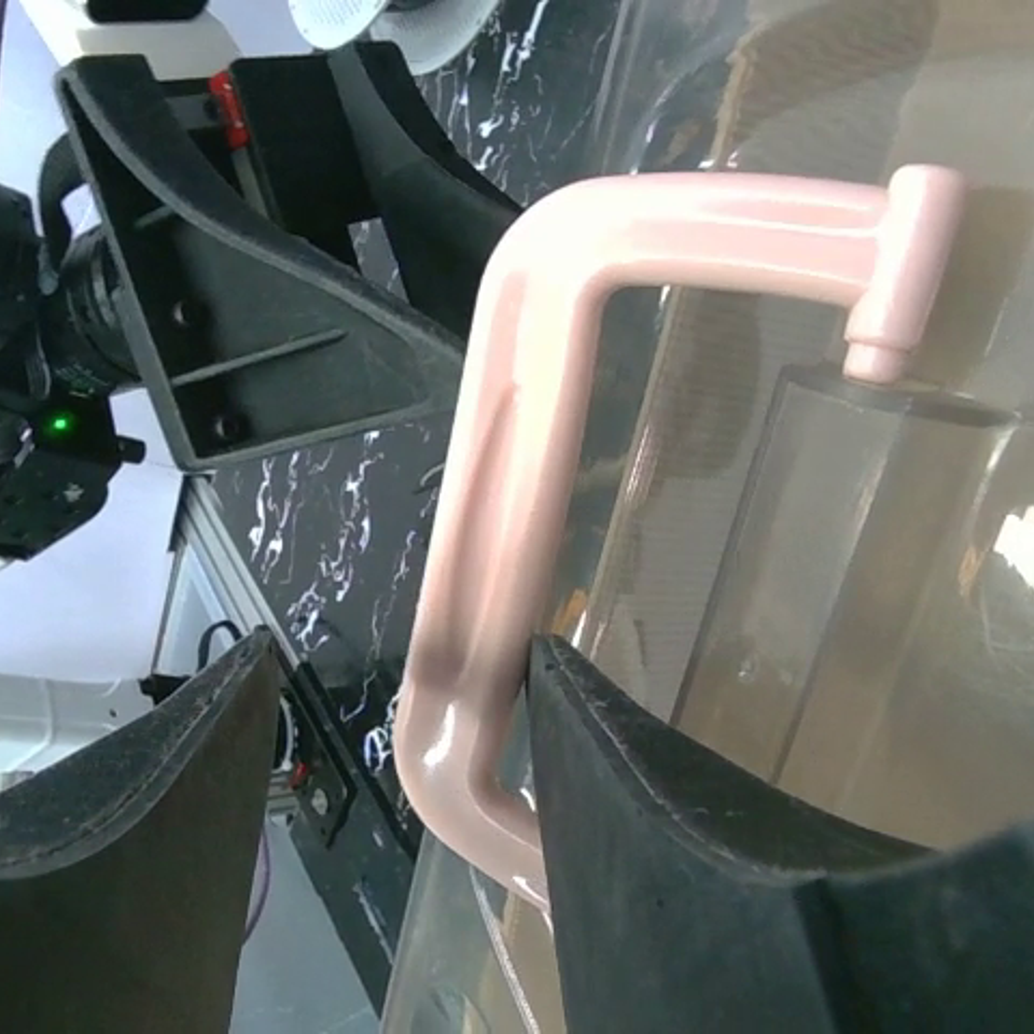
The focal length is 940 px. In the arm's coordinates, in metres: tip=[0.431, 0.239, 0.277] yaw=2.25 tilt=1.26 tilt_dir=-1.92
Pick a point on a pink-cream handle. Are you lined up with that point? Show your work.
Pink-cream handle: pixel (811, 231)
Going straight down, the gripper lands at: (415, 645)
Error right in the image ≈ 0.052 m
Error up in the image ≈ 0.058 m
Image right, in the arm's axes = (cos(yaw), sin(yaw)) = (cos(2.25), sin(2.25)) = (-0.628, 0.778)
Image up, in the arm's axes = (-sin(yaw), cos(yaw)) = (-0.778, -0.628)
Move = error right × image right + error up × image up = 0.052 × (-0.628, 0.778) + 0.058 × (-0.778, -0.628) = (-0.078, 0.004) m
New position = tip + move = (0.431, 0.239) + (-0.078, 0.004) = (0.353, 0.243) m
Distance to move = √((-0.078)² + 0.004²) = 0.078 m
Lined up (within 0.02 m)? 0.078 ≥ 0.02, so no
